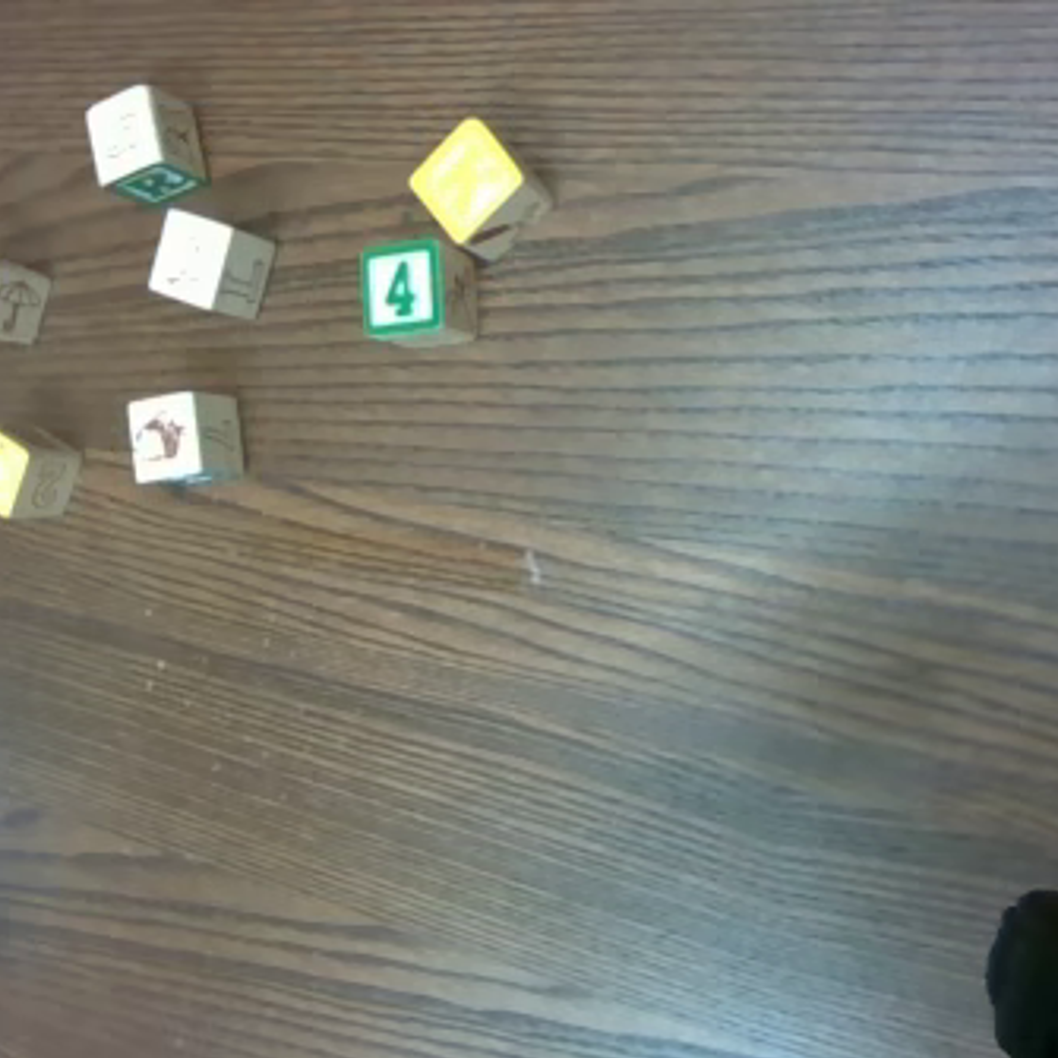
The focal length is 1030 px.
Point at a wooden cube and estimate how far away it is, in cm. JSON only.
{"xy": [421, 298], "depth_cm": 33.5}
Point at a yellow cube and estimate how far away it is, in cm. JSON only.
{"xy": [484, 194], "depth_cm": 32.5}
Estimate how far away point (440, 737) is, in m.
0.377
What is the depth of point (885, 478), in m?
0.314
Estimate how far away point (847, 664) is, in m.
0.322
